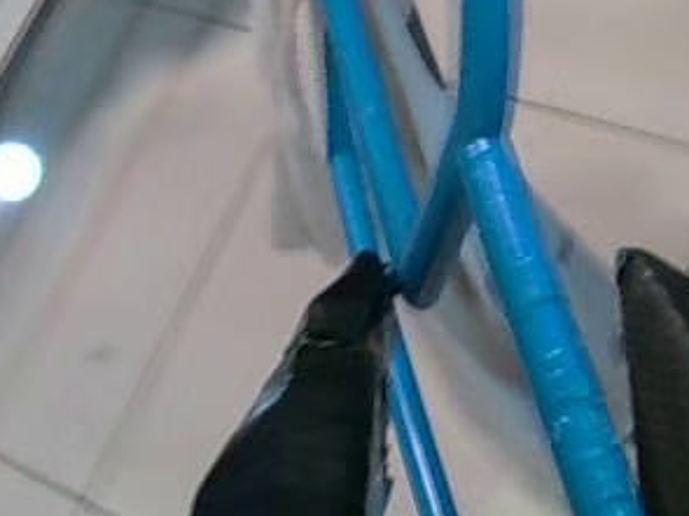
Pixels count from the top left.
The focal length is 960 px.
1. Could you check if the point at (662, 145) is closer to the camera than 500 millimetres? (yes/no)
no
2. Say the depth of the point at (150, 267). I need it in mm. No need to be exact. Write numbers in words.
nine hundred eighty-six millimetres
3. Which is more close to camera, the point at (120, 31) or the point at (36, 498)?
the point at (36, 498)
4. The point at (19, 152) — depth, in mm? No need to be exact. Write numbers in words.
one thousand eighty millimetres
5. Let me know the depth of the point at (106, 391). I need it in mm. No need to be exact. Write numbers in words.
nine hundred sixty millimetres
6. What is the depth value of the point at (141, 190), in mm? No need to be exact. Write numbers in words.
one thousand seventeen millimetres
